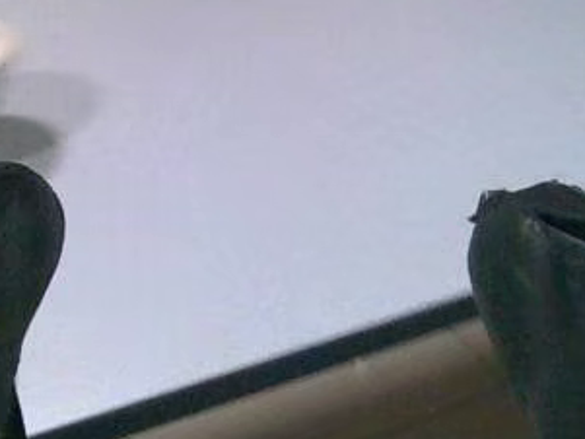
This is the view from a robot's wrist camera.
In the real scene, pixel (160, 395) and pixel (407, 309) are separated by 3.8 inches, point to point.
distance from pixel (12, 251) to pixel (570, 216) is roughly 2.3 inches
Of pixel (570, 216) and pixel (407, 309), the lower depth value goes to pixel (570, 216).
